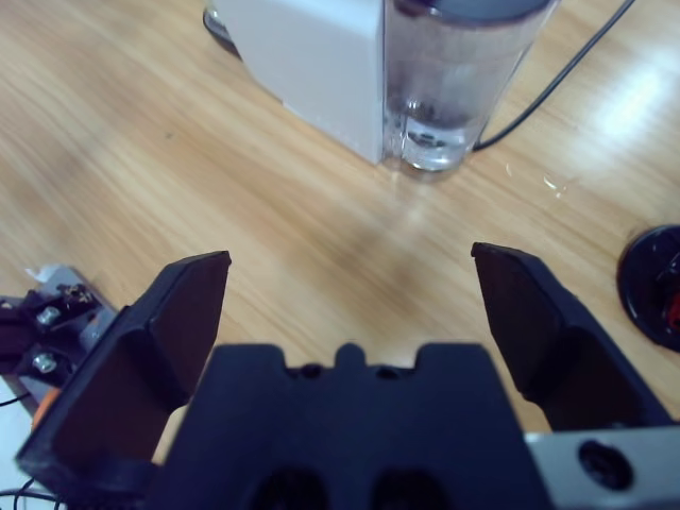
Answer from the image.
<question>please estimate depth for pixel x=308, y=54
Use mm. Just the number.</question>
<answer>230</answer>
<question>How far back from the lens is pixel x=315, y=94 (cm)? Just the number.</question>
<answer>27.2</answer>
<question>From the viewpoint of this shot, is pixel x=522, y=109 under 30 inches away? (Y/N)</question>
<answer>Y</answer>
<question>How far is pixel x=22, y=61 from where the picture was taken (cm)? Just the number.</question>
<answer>39.1</answer>
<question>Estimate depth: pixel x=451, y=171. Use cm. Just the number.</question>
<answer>28.9</answer>
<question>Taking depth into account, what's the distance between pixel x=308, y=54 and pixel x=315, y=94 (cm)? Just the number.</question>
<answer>4.3</answer>
